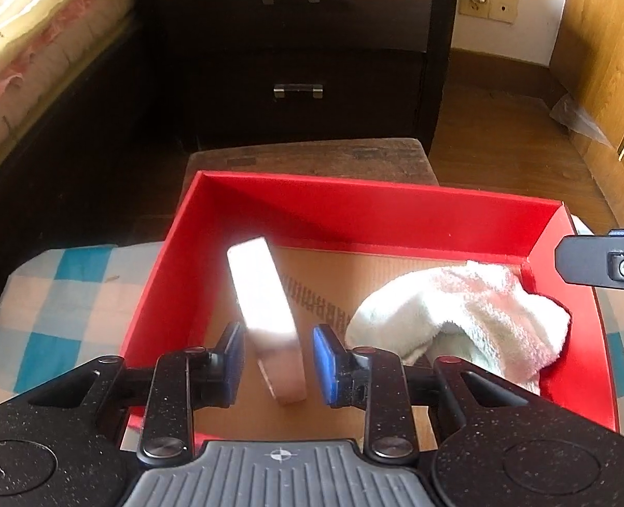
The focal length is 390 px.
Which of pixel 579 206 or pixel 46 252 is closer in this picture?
pixel 46 252

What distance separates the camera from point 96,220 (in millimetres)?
500

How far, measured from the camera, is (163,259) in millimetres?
220

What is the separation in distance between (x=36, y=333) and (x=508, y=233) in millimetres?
384

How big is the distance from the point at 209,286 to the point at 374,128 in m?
0.543

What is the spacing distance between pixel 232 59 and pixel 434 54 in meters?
0.347

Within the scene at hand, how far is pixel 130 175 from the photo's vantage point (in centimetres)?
59.9

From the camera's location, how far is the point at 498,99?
943 millimetres

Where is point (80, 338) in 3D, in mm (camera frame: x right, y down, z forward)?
(-177, 67, 255)

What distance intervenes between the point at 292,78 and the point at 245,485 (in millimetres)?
675

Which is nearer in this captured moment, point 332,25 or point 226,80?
point 332,25

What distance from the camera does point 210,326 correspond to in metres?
0.263

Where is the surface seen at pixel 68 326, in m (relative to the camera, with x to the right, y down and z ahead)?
(-0.192, 0.060, 0.260)

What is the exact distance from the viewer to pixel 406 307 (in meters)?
0.227

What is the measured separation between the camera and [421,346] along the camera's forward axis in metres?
0.226

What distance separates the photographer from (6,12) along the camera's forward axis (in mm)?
279

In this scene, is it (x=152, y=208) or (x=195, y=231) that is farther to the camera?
(x=152, y=208)

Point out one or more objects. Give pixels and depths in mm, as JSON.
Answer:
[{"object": "red box", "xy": [333, 197], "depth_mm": 268}, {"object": "white towel", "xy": [463, 314], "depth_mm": 196}, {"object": "blue-checked cloth", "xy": [43, 314], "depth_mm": 265}, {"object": "dark nightstand", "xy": [297, 23], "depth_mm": 541}, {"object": "white sponge block", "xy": [266, 314], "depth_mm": 163}, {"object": "low wooden stool", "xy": [313, 155], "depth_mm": 406}]
